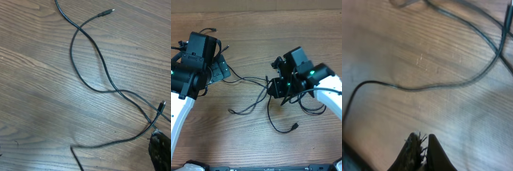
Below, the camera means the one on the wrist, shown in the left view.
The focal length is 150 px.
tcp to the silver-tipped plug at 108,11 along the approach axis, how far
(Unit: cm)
About 34.3cm
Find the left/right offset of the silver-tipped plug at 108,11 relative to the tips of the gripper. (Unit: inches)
Right by 3.1in
